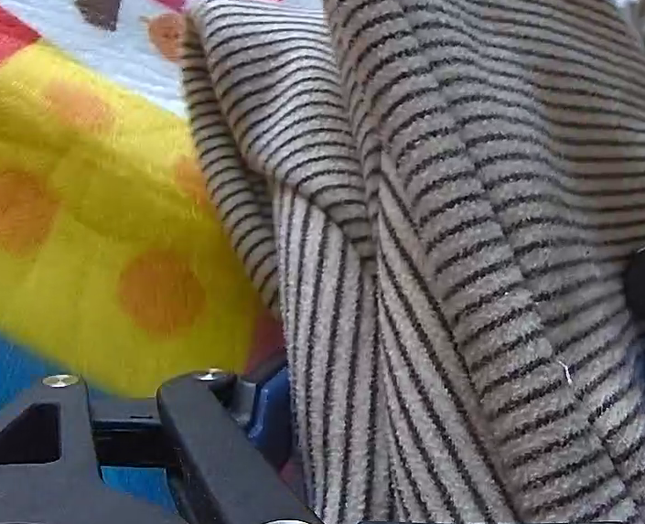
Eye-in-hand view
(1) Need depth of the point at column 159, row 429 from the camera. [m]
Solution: Roughly 0.097 metres
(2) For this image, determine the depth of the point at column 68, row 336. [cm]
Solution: Roughly 15.5 centimetres
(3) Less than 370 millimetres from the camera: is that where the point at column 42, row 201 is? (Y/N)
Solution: Y
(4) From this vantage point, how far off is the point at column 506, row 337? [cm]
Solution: Roughly 11.0 centimetres
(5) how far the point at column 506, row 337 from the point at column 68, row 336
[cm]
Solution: Roughly 10.2 centimetres
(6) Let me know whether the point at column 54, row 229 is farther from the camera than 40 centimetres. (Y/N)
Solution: N
